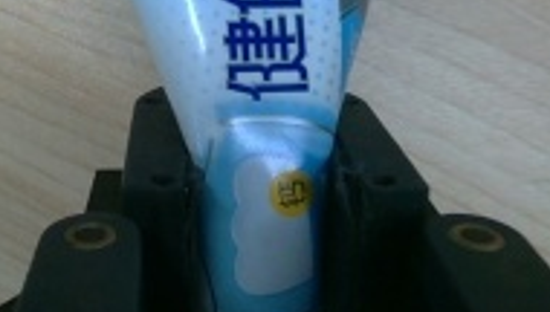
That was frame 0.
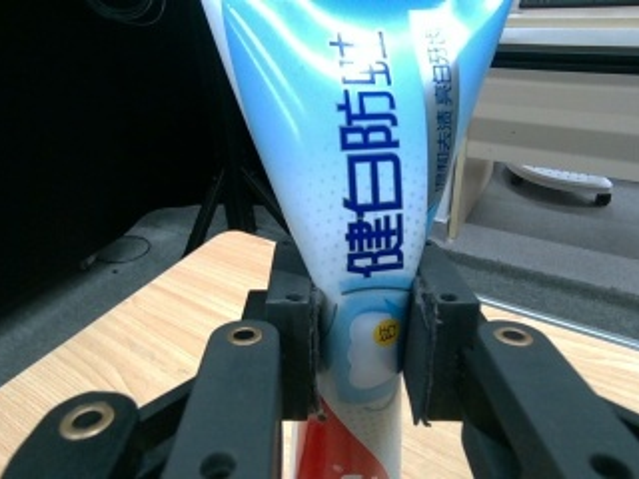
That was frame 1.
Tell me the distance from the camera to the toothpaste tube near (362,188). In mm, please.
approx. 77 millimeters
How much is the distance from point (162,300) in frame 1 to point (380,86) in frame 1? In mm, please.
approx. 438 millimeters
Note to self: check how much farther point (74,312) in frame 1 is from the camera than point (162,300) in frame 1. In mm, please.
approx. 951 millimeters
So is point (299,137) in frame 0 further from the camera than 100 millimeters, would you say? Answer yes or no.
no
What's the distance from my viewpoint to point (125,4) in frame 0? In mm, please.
approx. 139 millimeters
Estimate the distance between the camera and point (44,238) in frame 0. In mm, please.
approx. 70 millimeters
